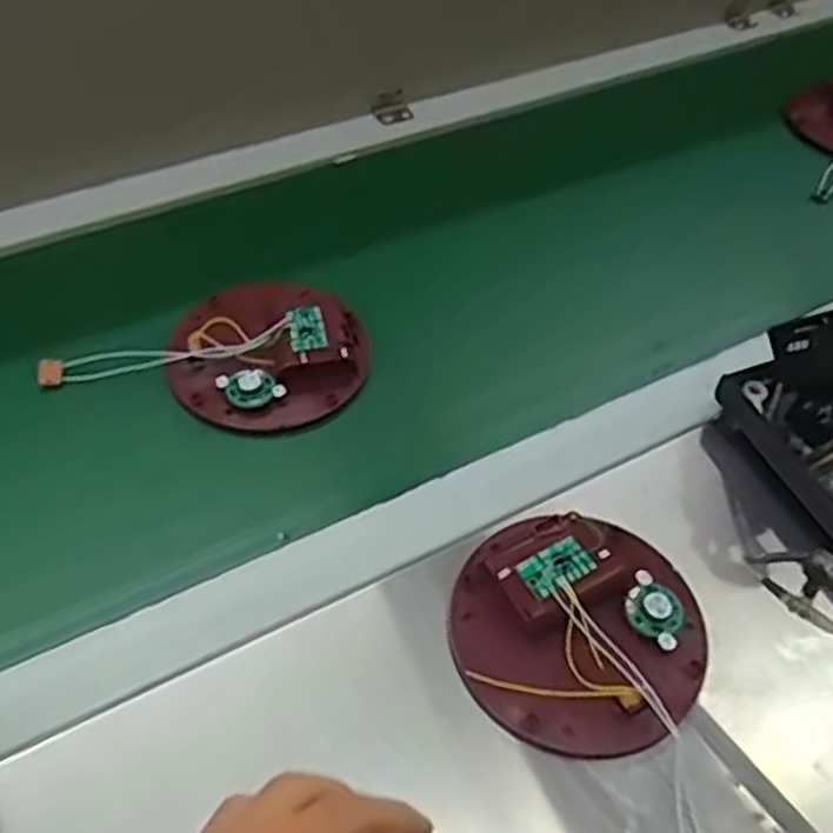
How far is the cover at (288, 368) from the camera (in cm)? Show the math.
Opposite edges: (165, 368), (371, 368)
Real size ≈ 12.5 cm
Size in the image = 371 - 165 = 206 px
Focal length ≈ 870 px
Depth = focal length · real size / size in the image = 870 · 12.5 / 206 = 52.8 cm
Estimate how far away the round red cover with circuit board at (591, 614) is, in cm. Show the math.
Opposite edges: (448, 637), (708, 637)
Real size ≈ 12.3 cm
Size in the image = 708 - 448 = 260 px
Depth = focal length · real size / size in the image = 870 · 12.3 / 260 = 41.2 cm
